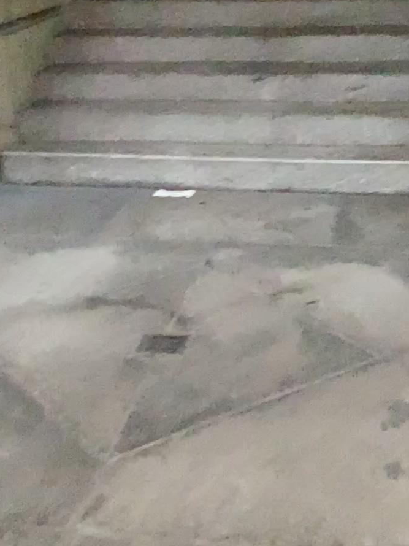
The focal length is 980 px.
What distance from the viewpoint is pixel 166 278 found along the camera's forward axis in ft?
12.2

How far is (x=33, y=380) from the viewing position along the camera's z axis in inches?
118

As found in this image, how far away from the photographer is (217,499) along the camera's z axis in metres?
2.39

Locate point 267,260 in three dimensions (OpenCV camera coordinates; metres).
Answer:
(0.25, -0.05, 3.88)

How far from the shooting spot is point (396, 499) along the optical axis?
2.37 meters

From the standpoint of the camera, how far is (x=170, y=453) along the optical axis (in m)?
2.59

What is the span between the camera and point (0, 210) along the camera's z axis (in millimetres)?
4526

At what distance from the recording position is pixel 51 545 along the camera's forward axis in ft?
7.33

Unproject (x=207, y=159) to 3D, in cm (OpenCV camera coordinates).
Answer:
(2, -57, 488)

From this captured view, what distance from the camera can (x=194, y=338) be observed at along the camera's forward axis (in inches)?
127

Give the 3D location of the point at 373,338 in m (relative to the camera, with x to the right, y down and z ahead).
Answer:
(0.55, 0.21, 3.21)

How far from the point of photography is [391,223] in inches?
167
